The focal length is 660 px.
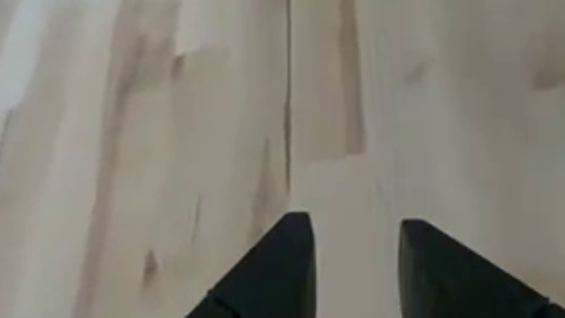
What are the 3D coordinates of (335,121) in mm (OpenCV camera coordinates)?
(29, -21, 362)

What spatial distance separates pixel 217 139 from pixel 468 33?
15.6 cm

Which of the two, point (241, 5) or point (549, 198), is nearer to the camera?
point (549, 198)

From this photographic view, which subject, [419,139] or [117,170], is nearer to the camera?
[419,139]

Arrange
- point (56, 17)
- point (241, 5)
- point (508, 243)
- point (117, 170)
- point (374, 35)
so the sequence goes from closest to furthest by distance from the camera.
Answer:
1. point (508, 243)
2. point (374, 35)
3. point (117, 170)
4. point (241, 5)
5. point (56, 17)

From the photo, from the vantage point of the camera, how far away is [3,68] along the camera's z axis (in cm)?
53.4

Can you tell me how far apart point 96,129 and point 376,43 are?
0.196 m

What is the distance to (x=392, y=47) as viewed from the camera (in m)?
0.371

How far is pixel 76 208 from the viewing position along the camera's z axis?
1.358 ft

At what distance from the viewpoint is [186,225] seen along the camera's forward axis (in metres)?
0.371

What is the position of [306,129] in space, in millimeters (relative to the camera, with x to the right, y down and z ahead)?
(14, -17, 368)

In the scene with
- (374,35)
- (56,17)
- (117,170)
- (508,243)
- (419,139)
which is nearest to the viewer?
(508,243)

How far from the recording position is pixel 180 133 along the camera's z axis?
0.409 m

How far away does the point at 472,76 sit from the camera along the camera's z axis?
339mm

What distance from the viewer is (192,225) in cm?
36.9

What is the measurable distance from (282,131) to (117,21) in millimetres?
198

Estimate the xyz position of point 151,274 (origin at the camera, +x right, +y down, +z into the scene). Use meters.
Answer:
(-0.071, 0.062, 0.364)

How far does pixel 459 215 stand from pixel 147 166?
0.640 feet

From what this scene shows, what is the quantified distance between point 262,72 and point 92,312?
169mm

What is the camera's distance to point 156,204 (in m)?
0.388

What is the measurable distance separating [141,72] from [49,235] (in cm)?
12.4

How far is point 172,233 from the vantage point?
37.2cm
